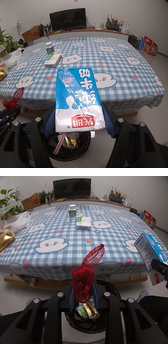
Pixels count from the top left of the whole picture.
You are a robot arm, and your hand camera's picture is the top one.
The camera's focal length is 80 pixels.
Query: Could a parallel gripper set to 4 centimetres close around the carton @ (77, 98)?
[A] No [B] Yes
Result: A
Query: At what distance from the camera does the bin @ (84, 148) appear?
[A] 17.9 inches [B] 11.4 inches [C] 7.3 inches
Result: B
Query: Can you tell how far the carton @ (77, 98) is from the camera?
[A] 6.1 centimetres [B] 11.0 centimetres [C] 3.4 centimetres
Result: B
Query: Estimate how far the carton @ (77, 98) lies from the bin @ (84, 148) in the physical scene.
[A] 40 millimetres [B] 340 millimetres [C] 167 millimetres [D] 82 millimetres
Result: B
